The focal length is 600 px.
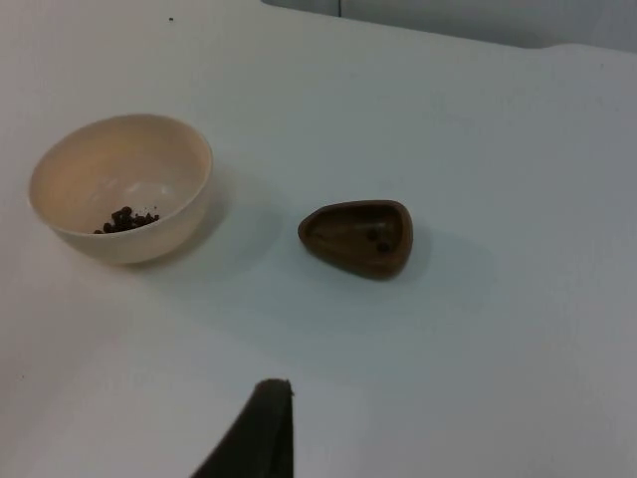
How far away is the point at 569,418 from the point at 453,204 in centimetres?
20.9

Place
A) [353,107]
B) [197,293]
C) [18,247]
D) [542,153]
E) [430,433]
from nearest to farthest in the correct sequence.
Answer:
[430,433] < [197,293] < [18,247] < [542,153] < [353,107]

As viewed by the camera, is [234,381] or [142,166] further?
[142,166]

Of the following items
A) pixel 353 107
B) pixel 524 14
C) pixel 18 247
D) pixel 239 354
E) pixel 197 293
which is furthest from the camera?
pixel 524 14

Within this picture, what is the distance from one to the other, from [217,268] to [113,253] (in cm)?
8.3

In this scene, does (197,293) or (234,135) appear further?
(234,135)

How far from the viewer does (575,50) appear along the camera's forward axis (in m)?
0.690

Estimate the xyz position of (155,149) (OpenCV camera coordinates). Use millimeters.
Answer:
(-145, -96, 546)

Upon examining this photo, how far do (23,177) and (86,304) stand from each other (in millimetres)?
183

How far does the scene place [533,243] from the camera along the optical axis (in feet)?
1.658

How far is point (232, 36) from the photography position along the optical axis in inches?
29.18

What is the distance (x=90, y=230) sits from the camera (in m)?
0.523

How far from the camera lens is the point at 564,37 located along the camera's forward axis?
69.8 cm

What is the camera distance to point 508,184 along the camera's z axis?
0.553 metres

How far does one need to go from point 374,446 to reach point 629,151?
381 mm

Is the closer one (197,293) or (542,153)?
(197,293)

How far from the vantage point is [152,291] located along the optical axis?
492 millimetres

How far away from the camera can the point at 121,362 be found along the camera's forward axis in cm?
44.9

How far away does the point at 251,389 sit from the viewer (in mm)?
429

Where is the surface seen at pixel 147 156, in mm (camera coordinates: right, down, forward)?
(-153, -90, 551)

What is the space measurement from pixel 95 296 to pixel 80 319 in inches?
0.90

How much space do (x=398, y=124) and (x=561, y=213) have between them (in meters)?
0.184

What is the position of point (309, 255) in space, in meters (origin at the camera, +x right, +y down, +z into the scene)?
(-0.007, -0.001, 0.508)
